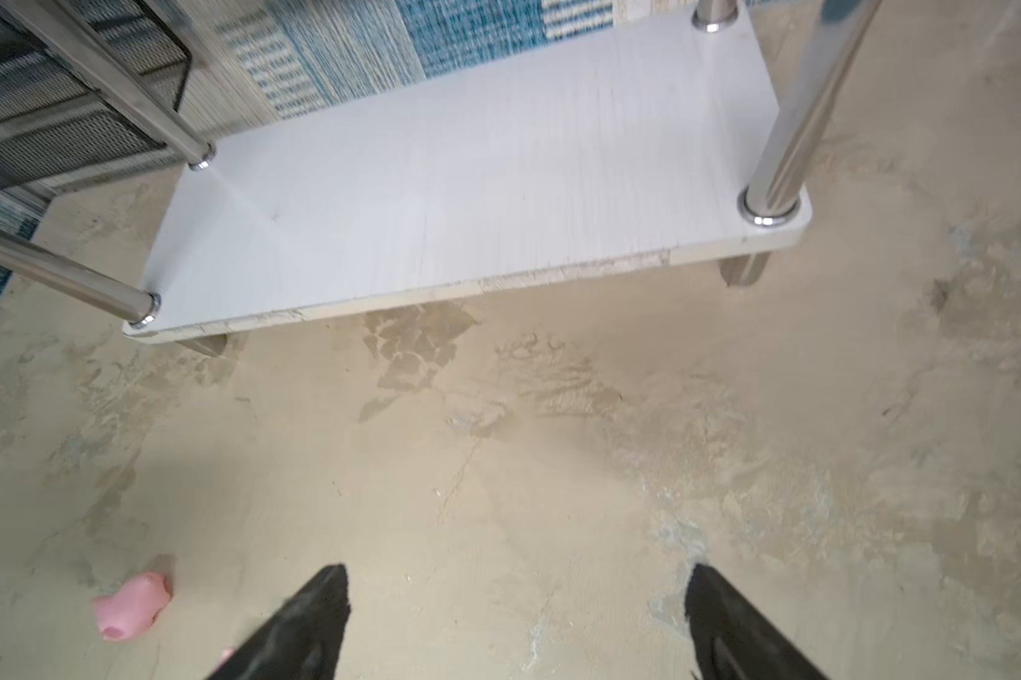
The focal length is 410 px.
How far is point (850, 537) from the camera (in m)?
0.222
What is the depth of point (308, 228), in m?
0.323
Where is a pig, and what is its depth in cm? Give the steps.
Position in the image: (131, 606)
Edge pixels: (122, 586), (146, 630)
Apparent size = sqrt((146 - 122)**2 + (630 - 586)**2) = 50 px
Actual size ~ 3.4 cm
Depth = focal length * actual size / apparent size = 410 * 3.4 / 50 = 27.9 cm
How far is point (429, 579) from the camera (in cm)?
26.9
